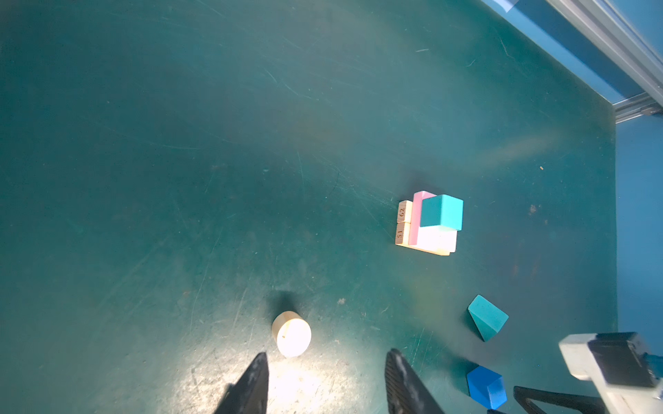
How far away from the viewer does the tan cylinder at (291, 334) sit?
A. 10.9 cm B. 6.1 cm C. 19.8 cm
C. 19.8 cm

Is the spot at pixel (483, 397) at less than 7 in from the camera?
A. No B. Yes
A. No

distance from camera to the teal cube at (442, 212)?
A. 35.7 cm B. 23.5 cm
B. 23.5 cm

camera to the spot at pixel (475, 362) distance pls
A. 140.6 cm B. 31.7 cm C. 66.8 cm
B. 31.7 cm

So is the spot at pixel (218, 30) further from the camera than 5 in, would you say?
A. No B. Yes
B. Yes

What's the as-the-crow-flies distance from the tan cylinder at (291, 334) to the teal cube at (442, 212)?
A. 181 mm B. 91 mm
A. 181 mm

